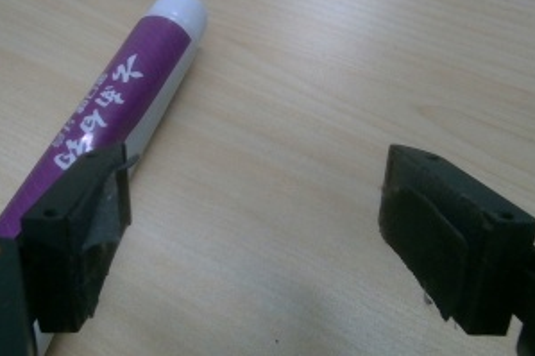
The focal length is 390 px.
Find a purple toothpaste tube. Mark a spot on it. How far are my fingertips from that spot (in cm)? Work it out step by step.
Where the fingertips would meet: pixel (250, 163), depth ≈ 11.2 cm
Purple toothpaste tube: pixel (118, 113), depth ≈ 14.0 cm
Ahead = object depth - fingertip depth = 14.0 - 11.2 = 2.8 cm
Right of the fingertips ≈ -4.5 cm
Down from the fingertips ≈ -1.6 cm
Total distance = √(ahead² + right² + down²) = √(2.8² + (-4.5)² + (-1.6)²) = 5.5 cm
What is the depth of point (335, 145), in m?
0.171
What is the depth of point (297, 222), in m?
0.149
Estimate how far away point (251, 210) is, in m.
0.152
